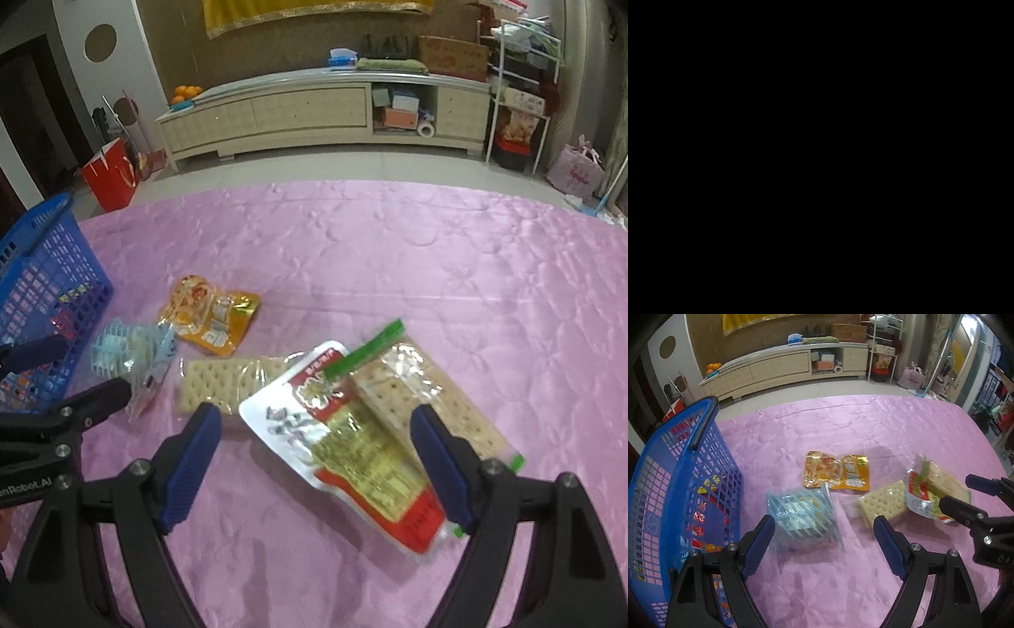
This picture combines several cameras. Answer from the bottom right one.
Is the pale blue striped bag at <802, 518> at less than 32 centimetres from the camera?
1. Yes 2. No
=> 1.
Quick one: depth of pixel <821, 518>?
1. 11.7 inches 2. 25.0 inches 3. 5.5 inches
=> 3.
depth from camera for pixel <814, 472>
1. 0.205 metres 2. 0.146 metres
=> 1.
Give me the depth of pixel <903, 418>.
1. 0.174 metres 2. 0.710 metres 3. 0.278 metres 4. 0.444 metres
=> 3.
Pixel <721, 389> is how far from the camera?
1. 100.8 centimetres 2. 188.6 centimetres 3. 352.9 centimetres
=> 1.
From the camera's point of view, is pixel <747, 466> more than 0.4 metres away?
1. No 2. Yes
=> 1.
